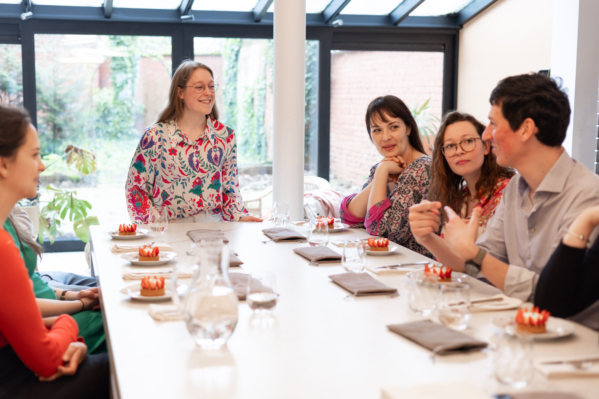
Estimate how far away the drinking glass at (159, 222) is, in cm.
230.3
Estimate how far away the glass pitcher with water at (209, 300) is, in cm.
120.4
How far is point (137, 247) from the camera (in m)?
2.262
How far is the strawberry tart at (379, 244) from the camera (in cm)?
222.7
